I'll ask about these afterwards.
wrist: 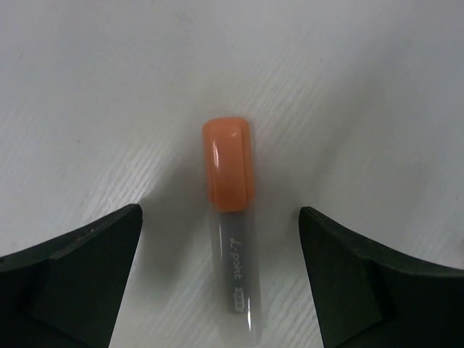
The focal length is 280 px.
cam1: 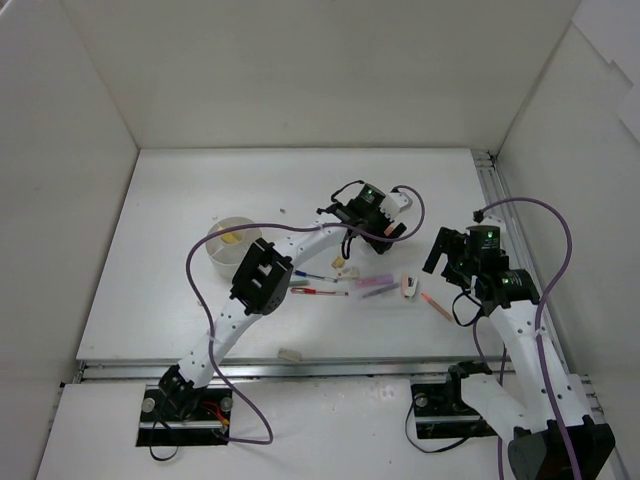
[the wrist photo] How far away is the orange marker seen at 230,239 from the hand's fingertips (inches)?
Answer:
0.6 in.
